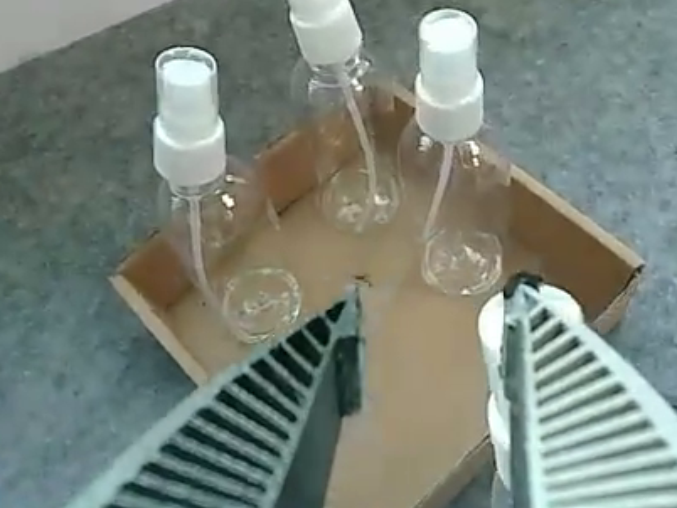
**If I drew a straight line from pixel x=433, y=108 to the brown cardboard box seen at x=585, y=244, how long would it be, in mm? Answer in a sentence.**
It's about 102 mm.

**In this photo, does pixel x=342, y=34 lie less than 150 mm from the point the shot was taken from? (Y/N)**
N

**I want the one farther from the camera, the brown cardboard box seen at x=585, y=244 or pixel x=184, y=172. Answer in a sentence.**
The brown cardboard box seen at x=585, y=244 is deeper.

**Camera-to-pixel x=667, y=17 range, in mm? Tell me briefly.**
Roughly 403 mm from the viewpoint.

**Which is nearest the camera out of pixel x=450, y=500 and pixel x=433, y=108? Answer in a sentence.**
I'd say pixel x=433, y=108.

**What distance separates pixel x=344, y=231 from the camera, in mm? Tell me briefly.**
362 mm from the camera.

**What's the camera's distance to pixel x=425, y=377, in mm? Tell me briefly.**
320 mm.

